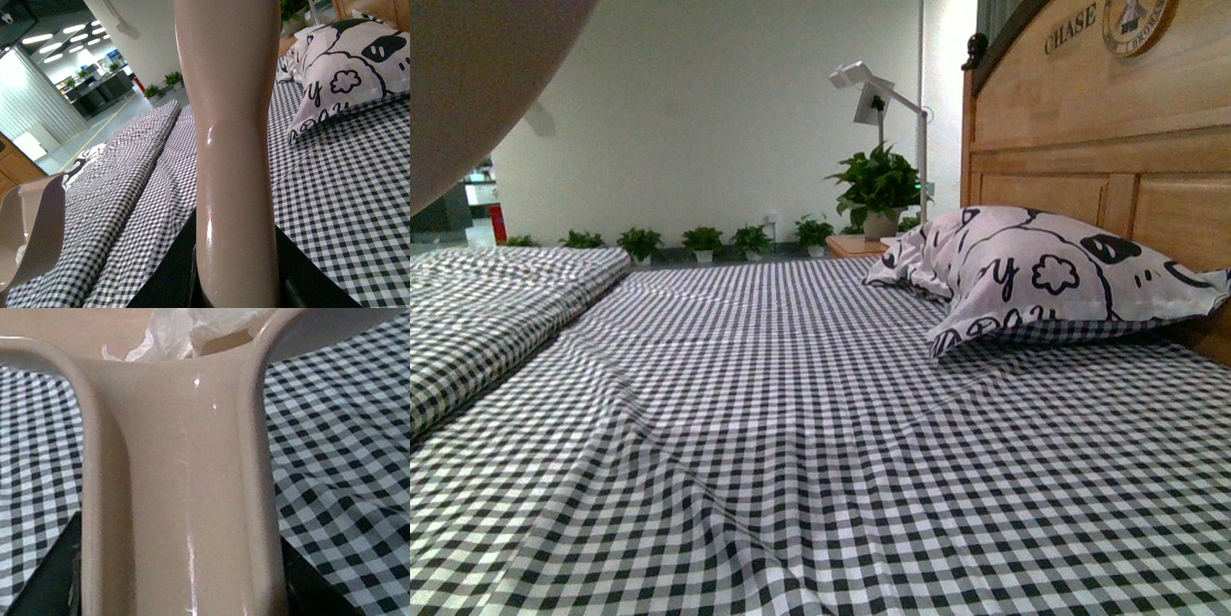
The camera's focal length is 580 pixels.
(1) Tell me the distance between pixel (337,376) and pixel (399,508). In cm, please. Digits only.
Solution: 21.5
(2) I'd like the distance from the camera to pixel (35,439). In cm, please. Digits only.
Solution: 62.4
(3) What is the depth value of pixel (190,377)? In cm, please. Digits only.
Solution: 10.1
(4) What's the depth to pixel (399,508)? In cm, please. Digits only.
Solution: 45.6
